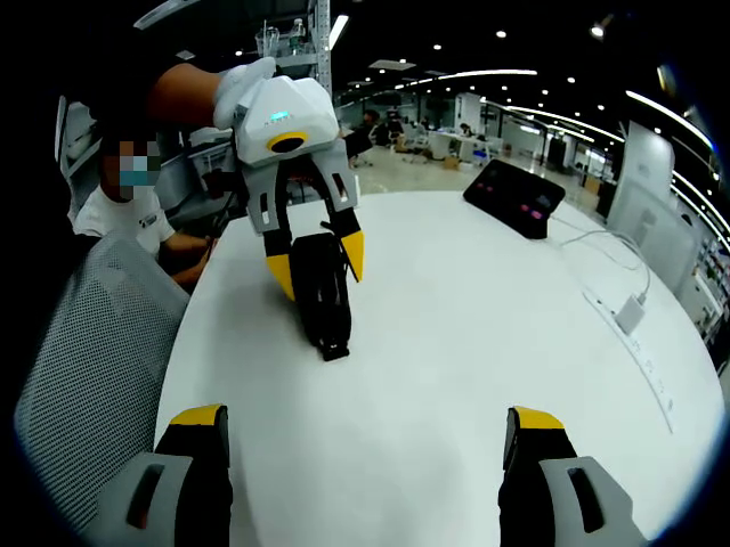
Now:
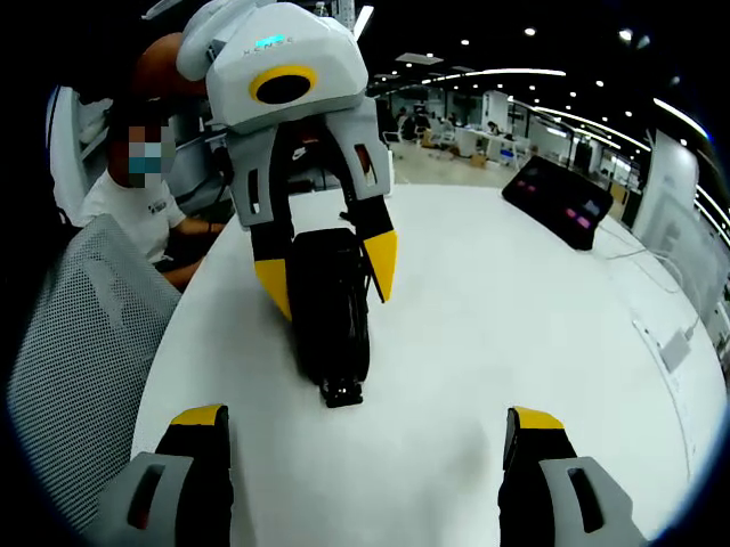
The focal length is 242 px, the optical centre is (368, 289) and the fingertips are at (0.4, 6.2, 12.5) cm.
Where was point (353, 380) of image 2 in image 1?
[342, 338]
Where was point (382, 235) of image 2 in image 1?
[353, 234]
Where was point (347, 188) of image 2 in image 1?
[328, 204]
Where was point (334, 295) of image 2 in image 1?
[324, 274]
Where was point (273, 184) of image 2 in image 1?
[277, 203]
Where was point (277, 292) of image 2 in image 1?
[284, 278]
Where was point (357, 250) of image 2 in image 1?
[338, 246]
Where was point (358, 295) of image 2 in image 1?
[340, 276]
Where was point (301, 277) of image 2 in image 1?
[300, 267]
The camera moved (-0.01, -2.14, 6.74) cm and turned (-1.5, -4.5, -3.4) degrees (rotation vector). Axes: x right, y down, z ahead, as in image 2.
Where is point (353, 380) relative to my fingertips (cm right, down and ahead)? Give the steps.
Match in image 1: (342, 338)
Lens distortion: small
Without the rotation = (342, 338) rotated by (1.5, 4.5, 3.4) degrees = (359, 330)
Disparity in y = 330 - 380 = -50 px
Pixels from centre = 330 - 289 = 41 px
Depth = (focal length × move down - pixels from centre × move ahead) / disparity = (242 × (-2.14) - 41 × 6.74) / (-50) = (-517.88 - 276.34) / (-50) = -794.22 / (-50) = 15.9 cm
Right of the camera ≈ -1.0 cm
Down from the camera ≈ 6.3 cm
From the fingertips = (right, down, depth) - fingertips = (-1.0, 6.3, 15.9) - (0.4, 6.2, 12.5) = (-1.4, 0.1, 3.4) cm
Between the fingers? no
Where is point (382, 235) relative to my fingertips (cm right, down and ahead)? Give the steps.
Match in image 1: (353, 234)
Lens distortion: small
Without the rotation = (353, 234) rotated by (1.5, 4.5, 3.4) degrees = (375, 227)
Disparity in y = 227 - 235 = -8 px, too small to triangulate
Estimated depth ≈ 14.6 cm
Right of the camera = (x - centre x) × depth / focal length = (382 - 368) × 14.6 / 242 = 0.8 cm
Down from the camera = (y - centre y) × depth / focal length = (235 - 289) × 14.6 / 242 = -3.3 cm
From the fingertips = (right, down, depth) - fingertips = (0.8, -3.3, 14.6) - (0.4, 6.2, 12.5) = (0.4, -9.5, 2.1) cm
Between the fingers? no
